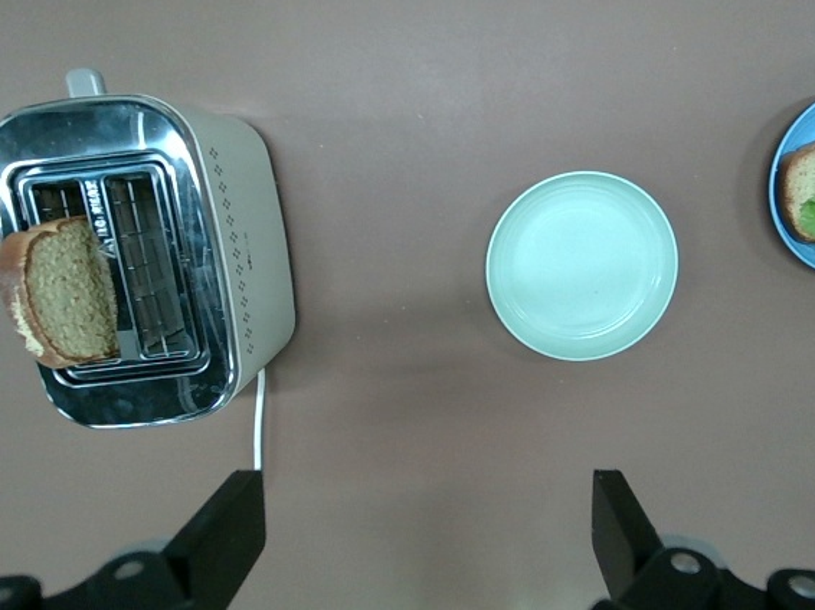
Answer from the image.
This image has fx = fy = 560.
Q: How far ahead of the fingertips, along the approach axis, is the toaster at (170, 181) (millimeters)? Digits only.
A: 244
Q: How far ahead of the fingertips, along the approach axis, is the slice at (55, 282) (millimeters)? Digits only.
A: 226
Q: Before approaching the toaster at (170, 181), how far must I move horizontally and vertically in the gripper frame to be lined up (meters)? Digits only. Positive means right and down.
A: [-0.202, -0.105]
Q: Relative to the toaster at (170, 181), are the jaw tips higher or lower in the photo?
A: lower
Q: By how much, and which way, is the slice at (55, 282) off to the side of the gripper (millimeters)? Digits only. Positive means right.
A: -277
